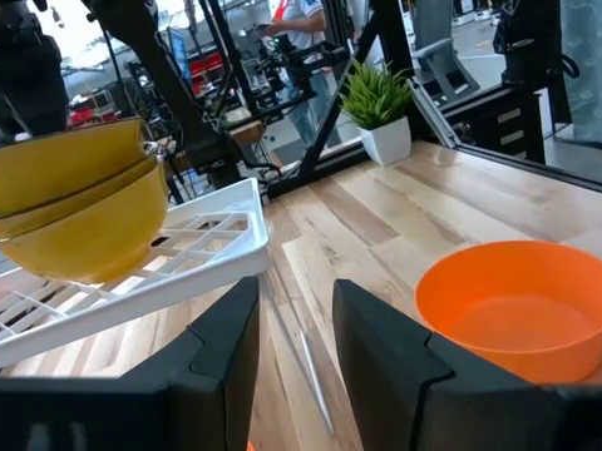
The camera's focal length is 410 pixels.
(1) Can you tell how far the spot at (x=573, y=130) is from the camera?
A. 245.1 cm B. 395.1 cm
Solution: A.
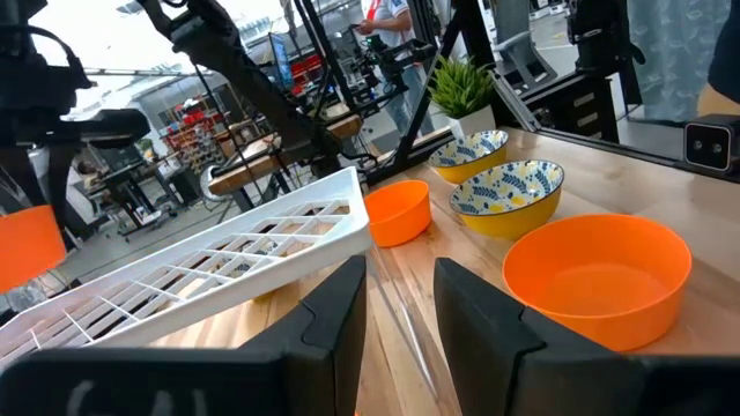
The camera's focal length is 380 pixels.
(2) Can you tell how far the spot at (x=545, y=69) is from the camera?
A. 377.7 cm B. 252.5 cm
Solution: B.
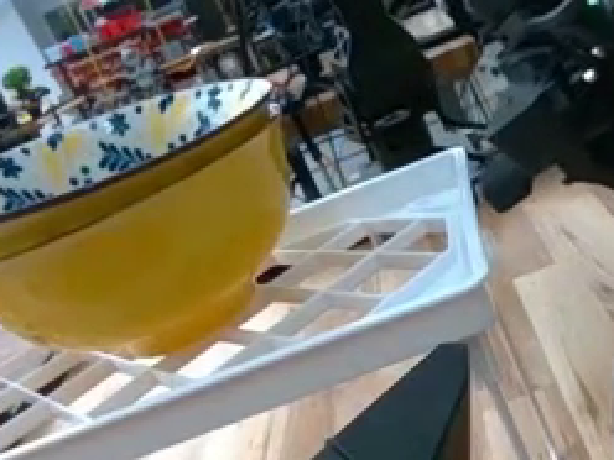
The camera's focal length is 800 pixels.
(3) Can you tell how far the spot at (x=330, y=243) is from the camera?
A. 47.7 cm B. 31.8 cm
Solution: B.
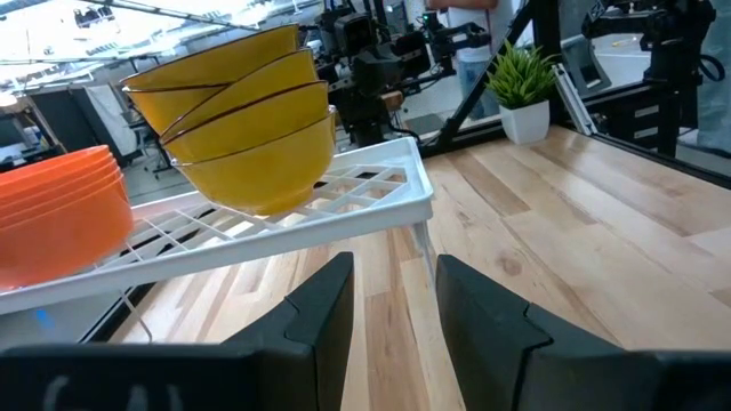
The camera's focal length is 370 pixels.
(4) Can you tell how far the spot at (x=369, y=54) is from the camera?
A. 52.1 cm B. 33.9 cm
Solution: A.
